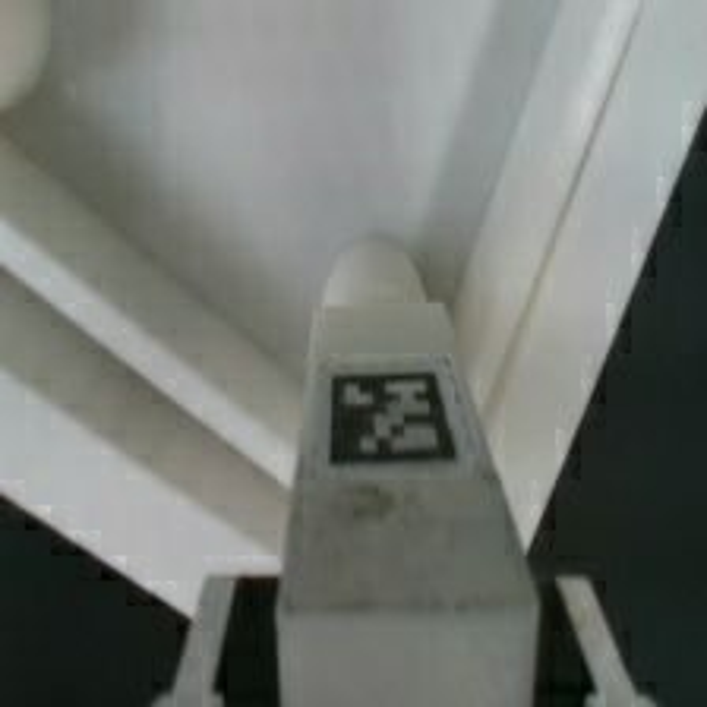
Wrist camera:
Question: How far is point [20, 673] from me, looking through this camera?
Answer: 174 millimetres.

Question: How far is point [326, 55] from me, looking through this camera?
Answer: 132 millimetres.

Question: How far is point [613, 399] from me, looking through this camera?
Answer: 157 millimetres.

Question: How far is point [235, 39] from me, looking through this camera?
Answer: 131 millimetres.

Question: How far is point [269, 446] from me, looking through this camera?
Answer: 127 millimetres.

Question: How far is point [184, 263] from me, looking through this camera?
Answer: 142 millimetres.

